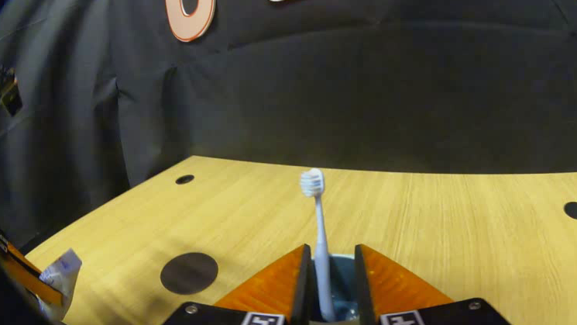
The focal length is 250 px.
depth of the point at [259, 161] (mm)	665
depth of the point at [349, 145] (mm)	493
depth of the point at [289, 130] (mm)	560
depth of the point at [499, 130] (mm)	312
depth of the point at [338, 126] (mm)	484
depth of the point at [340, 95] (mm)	447
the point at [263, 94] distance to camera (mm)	550
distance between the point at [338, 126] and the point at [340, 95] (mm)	71
